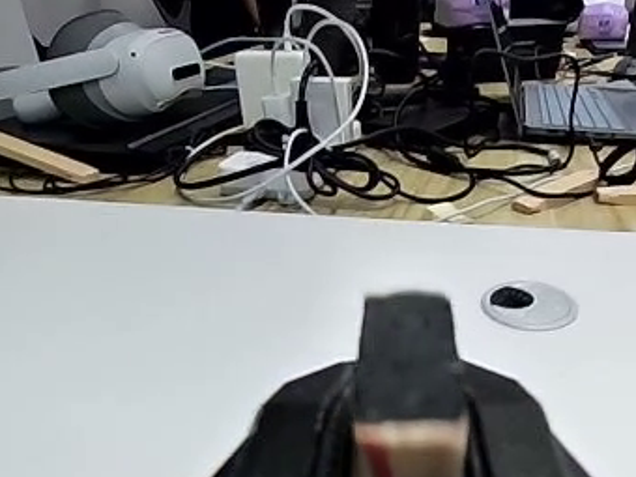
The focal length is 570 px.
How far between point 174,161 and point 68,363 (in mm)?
356

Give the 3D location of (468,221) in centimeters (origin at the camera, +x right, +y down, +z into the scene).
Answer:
(12.3, -1.5, 46.2)

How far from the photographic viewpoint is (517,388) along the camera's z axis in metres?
0.077

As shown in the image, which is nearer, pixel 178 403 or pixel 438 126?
pixel 178 403

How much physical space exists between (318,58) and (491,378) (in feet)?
1.793

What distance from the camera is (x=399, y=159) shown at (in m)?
0.623

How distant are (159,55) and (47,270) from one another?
0.348 m

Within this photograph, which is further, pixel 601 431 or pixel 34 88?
pixel 34 88

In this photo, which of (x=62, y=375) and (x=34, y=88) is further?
(x=34, y=88)

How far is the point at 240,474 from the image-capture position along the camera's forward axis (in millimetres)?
67

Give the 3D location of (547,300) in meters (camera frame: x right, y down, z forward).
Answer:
(0.135, 0.035, 0.318)

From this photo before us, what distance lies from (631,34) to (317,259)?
105.1 cm

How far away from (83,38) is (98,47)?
0.033 metres

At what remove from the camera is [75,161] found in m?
0.619

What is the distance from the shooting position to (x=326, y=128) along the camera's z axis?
1.887 ft

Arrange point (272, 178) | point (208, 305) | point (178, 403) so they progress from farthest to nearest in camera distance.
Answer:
point (272, 178) > point (208, 305) > point (178, 403)

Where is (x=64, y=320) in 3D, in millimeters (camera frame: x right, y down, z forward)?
(-141, 48, 341)

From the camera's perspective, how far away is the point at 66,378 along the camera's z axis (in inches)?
11.35

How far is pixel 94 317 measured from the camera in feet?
1.117

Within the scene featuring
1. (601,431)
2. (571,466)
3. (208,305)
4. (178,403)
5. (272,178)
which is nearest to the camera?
(571,466)

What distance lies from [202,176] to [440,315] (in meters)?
0.528

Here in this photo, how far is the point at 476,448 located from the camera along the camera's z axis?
0.221 feet

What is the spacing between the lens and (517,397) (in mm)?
74
